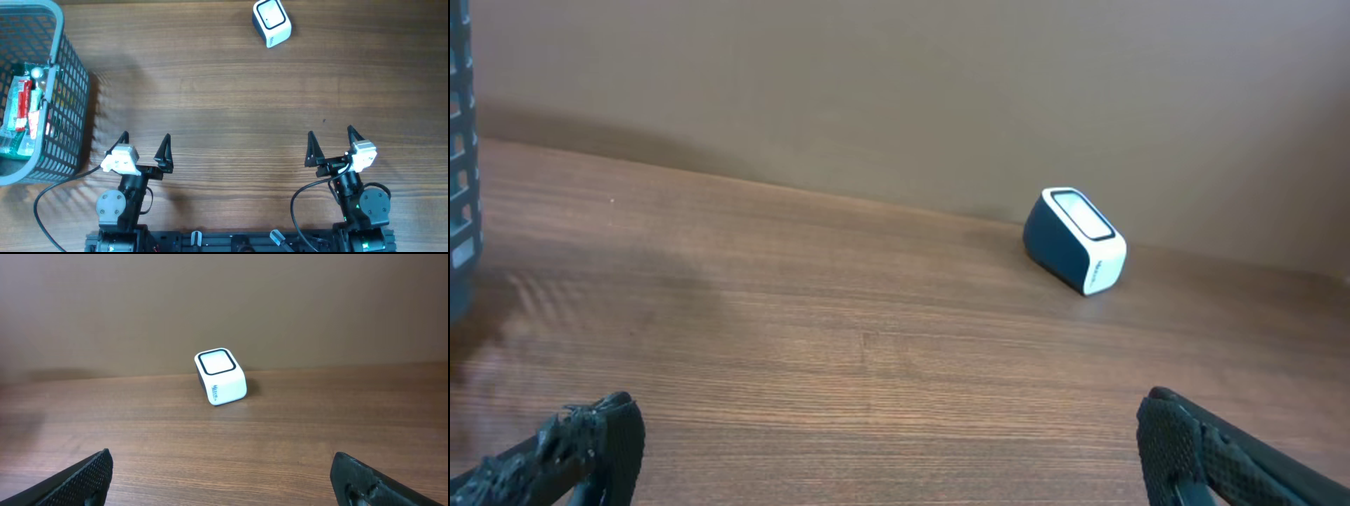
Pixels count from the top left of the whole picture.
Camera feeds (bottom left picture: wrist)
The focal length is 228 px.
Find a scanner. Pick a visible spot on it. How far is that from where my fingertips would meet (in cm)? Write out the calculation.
Where the fingertips would meet: at (221, 462), depth ≈ 9.5 cm
Scanner: at (220, 377), depth ≈ 48.5 cm
Ahead = object depth - fingertip depth = 48.5 - 9.5 = 39.0 cm
Right of the fingertips ≈ -0.3 cm
Down from the fingertips ≈ -4.0 cm
Total distance = √(ahead² + right² + down²) = √(39.0² + (-0.3)² + (-4.0)²) = 39.2 cm
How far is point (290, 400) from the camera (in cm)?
47.4
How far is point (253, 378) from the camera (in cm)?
59.2
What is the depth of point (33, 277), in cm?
62.0
